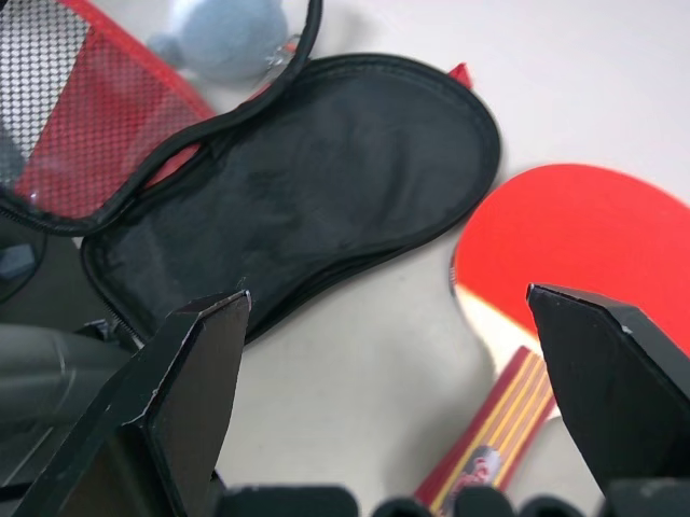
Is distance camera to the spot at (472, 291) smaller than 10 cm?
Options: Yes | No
No
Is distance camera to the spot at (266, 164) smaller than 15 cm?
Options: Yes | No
No
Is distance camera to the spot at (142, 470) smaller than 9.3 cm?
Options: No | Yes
Yes
